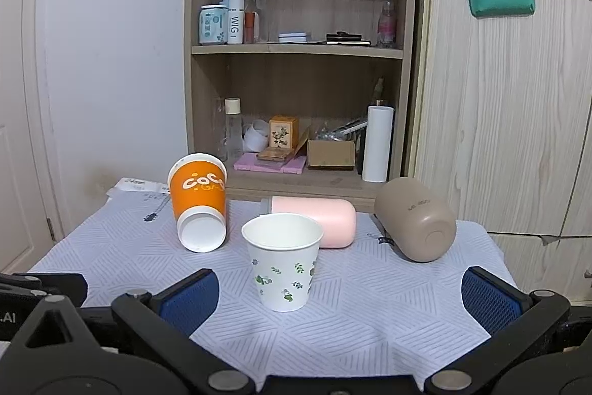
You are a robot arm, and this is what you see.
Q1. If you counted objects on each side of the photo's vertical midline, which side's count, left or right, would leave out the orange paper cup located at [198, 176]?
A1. Right

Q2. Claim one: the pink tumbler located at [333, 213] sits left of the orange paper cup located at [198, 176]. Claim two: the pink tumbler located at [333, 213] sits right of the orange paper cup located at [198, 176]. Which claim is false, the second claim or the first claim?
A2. The first claim

